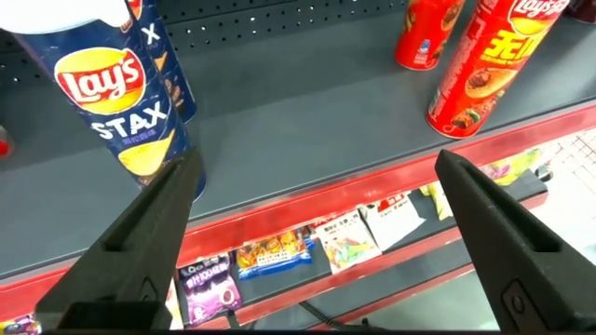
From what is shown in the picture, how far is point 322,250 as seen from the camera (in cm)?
70.9

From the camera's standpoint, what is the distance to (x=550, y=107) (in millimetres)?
406

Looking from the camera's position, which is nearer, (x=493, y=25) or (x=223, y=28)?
(x=493, y=25)

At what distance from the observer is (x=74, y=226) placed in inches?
12.32

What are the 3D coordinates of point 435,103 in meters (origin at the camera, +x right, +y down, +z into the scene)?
(0.168, -0.084, 0.373)

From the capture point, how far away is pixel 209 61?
1.535 feet

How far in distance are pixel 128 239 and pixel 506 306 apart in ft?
0.35

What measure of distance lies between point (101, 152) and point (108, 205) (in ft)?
0.26

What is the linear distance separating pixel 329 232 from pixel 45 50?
0.62m

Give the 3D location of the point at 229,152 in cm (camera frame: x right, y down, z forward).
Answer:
(-8.1, -2.4, 36.5)

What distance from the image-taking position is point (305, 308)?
1009mm

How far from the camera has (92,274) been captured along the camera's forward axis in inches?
2.81

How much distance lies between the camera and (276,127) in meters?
0.39

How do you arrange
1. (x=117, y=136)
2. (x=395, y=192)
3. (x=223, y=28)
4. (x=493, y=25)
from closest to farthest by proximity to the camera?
(x=117, y=136)
(x=493, y=25)
(x=395, y=192)
(x=223, y=28)

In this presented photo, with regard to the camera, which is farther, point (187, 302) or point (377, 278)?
point (377, 278)

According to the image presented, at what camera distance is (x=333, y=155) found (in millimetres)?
361

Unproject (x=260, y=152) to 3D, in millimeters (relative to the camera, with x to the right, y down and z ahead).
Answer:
(-44, -24, 364)

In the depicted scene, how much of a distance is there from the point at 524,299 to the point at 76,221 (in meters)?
0.37

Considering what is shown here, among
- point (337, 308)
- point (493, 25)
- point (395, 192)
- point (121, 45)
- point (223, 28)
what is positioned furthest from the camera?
point (337, 308)

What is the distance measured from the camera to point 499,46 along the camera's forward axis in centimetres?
28.3

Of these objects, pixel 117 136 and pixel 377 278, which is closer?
pixel 117 136

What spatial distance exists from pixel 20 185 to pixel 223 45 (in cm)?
32.4

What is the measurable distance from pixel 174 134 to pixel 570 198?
1703mm
